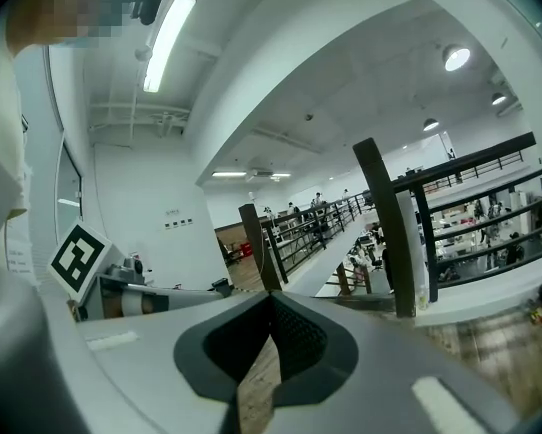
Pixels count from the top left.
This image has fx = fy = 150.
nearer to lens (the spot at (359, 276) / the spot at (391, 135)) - the spot at (391, 135)
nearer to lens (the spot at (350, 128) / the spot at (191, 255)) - the spot at (191, 255)
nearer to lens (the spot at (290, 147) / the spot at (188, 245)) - the spot at (188, 245)
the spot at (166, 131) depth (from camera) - 7.5 ft
